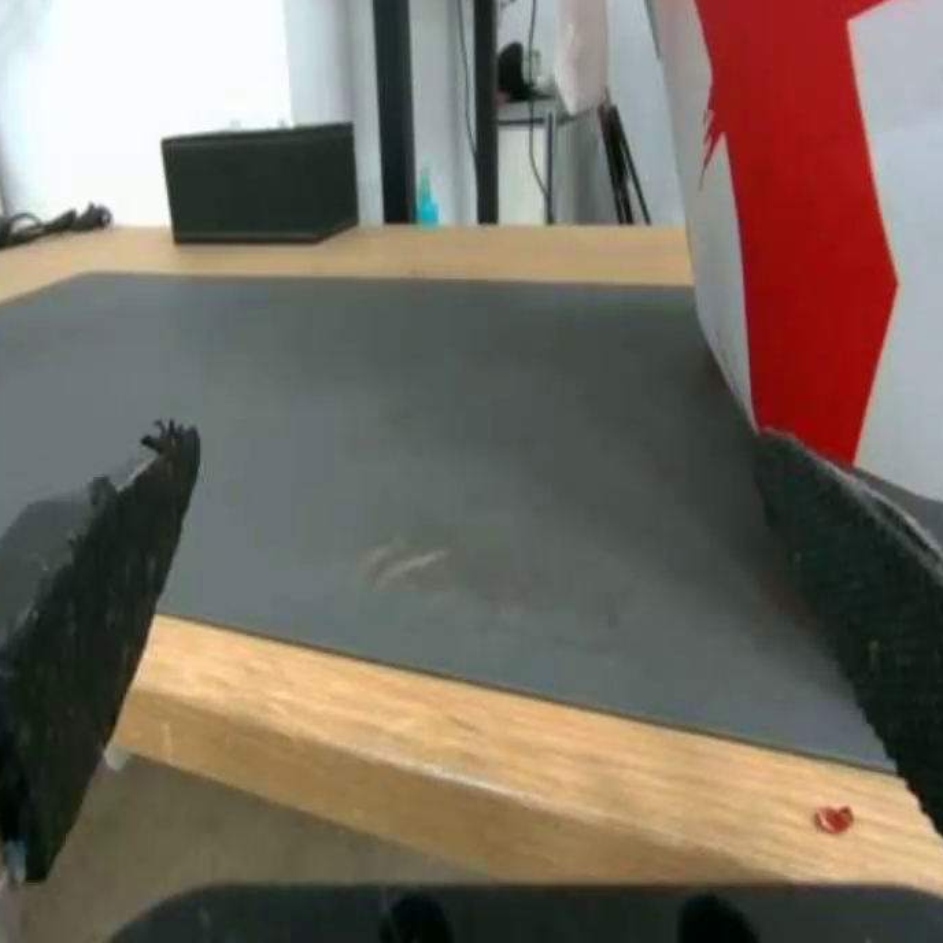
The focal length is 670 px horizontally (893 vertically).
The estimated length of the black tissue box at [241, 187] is 8.9 in.
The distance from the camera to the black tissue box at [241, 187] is 30.7 in.
